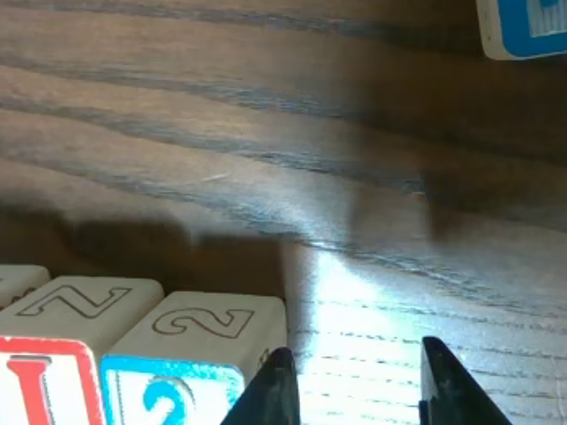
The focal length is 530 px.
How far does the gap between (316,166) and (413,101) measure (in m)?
0.03

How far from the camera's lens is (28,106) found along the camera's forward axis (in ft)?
0.43

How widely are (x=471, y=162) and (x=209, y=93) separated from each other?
0.06 m

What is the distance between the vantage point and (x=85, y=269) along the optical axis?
13.9 cm

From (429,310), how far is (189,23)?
0.270ft

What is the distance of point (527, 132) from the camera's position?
10.2cm

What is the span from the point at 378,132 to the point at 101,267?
77mm

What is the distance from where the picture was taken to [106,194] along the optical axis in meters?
0.13

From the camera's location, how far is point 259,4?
109mm

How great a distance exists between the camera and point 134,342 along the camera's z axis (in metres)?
0.11

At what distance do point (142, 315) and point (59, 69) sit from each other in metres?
0.06

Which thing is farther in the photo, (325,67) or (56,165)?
(56,165)

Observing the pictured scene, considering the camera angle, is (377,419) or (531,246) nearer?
(531,246)

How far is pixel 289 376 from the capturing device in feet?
0.28

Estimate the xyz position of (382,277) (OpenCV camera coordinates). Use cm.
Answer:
(2.3, 1.5, 11.9)

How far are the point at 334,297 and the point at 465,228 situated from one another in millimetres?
34

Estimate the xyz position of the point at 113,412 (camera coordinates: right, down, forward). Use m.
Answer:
(-0.033, 0.040, 0.110)

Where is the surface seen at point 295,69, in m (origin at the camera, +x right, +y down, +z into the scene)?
(0.003, -0.030, 0.111)

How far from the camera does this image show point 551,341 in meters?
0.11

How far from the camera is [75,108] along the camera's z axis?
0.417ft
